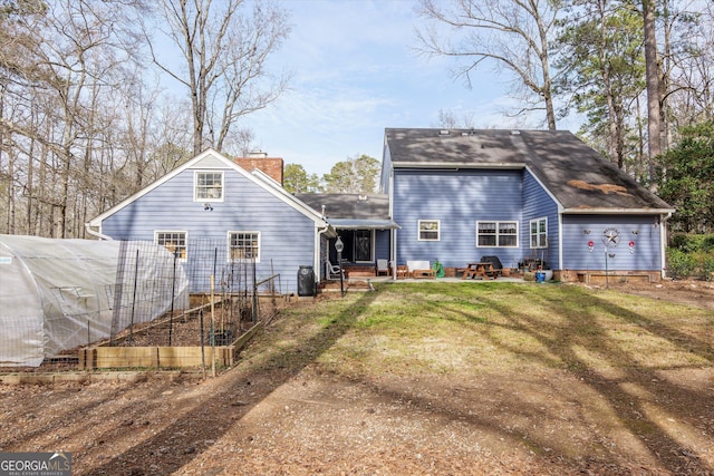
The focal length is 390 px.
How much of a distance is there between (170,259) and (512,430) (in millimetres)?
10033

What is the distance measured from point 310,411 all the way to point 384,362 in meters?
1.99

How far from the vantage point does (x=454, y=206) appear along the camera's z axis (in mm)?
18688

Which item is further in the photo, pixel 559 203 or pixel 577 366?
pixel 559 203

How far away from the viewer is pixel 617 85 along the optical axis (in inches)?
1048

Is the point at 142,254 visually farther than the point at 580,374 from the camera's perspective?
Yes

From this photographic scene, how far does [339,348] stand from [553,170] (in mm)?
15302

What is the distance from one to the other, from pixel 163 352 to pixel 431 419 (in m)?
4.14

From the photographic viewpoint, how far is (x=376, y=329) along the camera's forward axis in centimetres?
818

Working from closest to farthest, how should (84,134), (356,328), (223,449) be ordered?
1. (223,449)
2. (356,328)
3. (84,134)

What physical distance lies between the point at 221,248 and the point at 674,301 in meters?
14.1

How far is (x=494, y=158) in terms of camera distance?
1886cm

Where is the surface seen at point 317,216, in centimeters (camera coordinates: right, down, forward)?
(-136, -73, 1318)

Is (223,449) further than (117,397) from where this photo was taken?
No

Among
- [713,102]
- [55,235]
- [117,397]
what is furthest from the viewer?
[55,235]

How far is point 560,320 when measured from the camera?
8.80 meters

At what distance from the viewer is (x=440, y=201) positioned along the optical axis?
1877 cm

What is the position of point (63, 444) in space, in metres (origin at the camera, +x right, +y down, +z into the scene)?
(-2.76, 1.94, 3.62)

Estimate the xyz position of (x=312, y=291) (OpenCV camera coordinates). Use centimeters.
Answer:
(-145, 176, 1268)

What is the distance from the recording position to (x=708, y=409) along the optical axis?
4.28m

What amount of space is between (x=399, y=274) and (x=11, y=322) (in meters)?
14.2

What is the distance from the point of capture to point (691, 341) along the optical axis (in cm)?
693

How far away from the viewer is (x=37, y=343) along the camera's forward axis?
5.91 meters
